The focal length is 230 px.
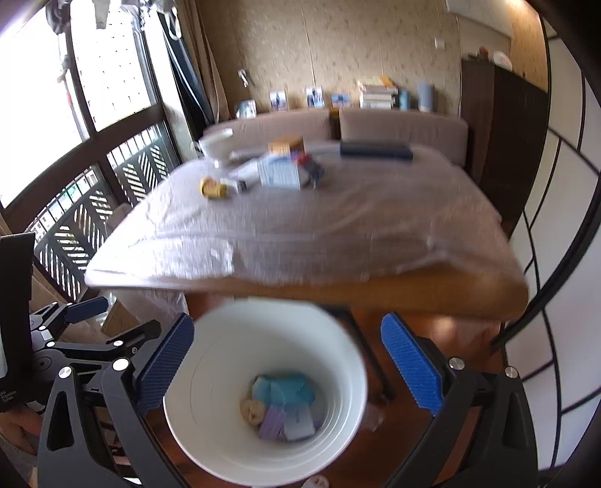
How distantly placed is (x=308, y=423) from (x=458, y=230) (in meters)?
0.41

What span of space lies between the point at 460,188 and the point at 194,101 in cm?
168.3

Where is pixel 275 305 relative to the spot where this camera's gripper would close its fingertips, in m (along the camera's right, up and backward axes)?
(-0.022, -0.042, -0.207)

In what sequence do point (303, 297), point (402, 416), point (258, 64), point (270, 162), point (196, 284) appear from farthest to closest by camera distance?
1. point (258, 64)
2. point (402, 416)
3. point (270, 162)
4. point (196, 284)
5. point (303, 297)

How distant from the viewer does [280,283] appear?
23.3 centimetres

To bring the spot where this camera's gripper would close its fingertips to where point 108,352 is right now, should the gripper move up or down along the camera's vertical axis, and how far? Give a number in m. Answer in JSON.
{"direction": "down", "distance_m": 0.025}

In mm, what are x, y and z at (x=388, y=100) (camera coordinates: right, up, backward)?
(690, 1059, -1243)

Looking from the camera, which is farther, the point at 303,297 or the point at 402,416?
the point at 402,416

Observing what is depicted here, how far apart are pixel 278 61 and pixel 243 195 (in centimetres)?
159.6

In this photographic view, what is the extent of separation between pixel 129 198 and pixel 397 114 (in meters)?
1.82

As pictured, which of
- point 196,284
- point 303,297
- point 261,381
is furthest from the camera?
point 261,381

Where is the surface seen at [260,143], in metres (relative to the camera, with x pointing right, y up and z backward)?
(-0.197, 0.754, -1.466)

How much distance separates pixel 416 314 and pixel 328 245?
12.3 cm

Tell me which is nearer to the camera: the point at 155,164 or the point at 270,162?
the point at 270,162

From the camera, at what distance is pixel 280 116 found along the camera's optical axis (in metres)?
1.33

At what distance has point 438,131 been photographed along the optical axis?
114.9 cm

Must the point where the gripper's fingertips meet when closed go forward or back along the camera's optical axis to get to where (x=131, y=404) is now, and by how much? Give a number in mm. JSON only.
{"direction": "back", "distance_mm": 84}

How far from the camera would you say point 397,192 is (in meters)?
0.32

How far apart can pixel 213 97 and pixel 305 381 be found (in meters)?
1.75

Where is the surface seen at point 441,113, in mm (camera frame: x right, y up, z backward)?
(1207, 1104, -1288)

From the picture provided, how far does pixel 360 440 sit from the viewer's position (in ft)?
1.80

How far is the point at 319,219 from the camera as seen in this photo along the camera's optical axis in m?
0.30

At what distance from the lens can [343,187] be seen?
34.7 centimetres

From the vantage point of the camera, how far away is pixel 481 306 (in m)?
0.17

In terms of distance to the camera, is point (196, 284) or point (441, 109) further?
point (441, 109)

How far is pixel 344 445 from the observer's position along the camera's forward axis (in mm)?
175

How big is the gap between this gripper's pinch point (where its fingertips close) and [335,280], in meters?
0.11
